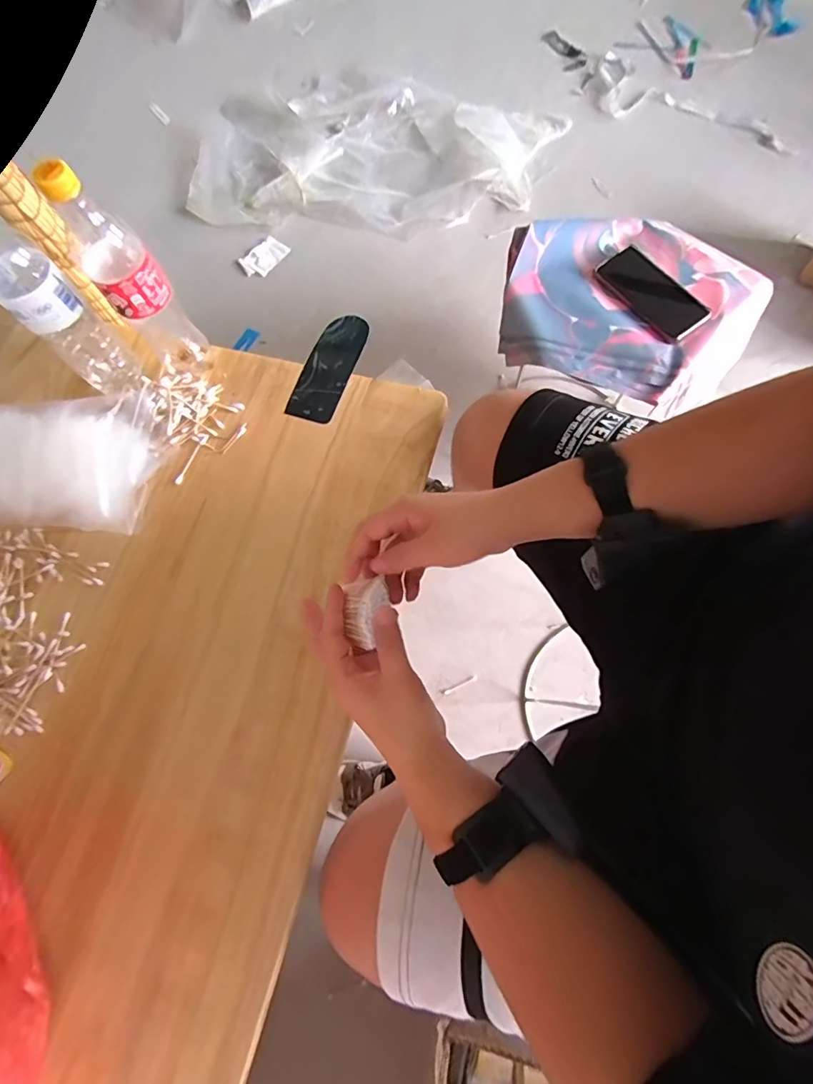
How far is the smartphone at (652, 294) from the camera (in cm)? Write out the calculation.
Opposite edges: (607, 259), (691, 330)
Real size parallel to the image plane ~ 16.3 cm
Apparent size = sqrt((691 - 607)**2 + (330 - 259)**2) = 110 px
Focal length ~ 480 px
Distance = focal length * real size / apparent size = 480 * 16.3 / 110 = 71.1 cm
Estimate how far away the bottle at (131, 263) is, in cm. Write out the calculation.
Opposite edges: (38, 162), (202, 367)
Real size parallel to the image plane ~ 27.4 cm
Apparent size = sqrt((202 - 38)**2 + (367 - 162)**2) = 263 px
Distance = focal length * real size / apparent size = 480 * 27.4 / 263 = 50.0 cm
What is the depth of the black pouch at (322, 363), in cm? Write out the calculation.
Opposite edges: (352, 315), (304, 420)
Real size parallel to the image plane ~ 14.6 cm
Apparent size = sqrt((352 - 304)**2 + (420 - 315)**2) = 115 px
Distance = focal length * real size / apparent size = 480 * 14.6 / 115 = 60.9 cm
